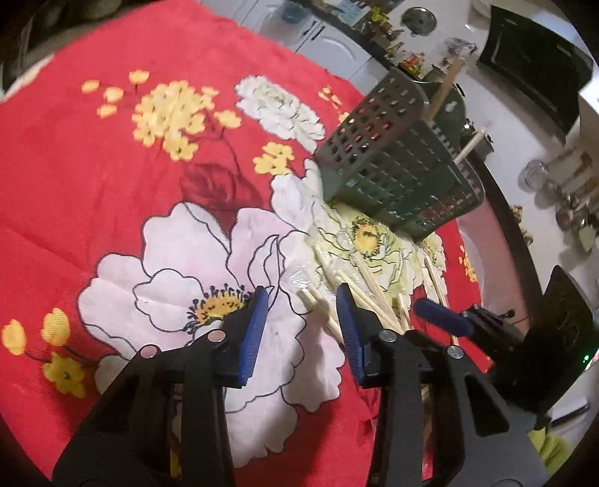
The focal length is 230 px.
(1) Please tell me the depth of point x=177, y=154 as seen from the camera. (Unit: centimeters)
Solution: 13
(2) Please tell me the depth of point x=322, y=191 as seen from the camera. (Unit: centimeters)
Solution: 20
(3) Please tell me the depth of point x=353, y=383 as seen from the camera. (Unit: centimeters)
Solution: 13
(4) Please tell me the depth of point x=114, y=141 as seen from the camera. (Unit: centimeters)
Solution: 10
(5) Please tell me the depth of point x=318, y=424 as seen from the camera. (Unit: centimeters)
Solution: 10
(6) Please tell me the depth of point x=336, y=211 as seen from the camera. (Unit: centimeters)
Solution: 19
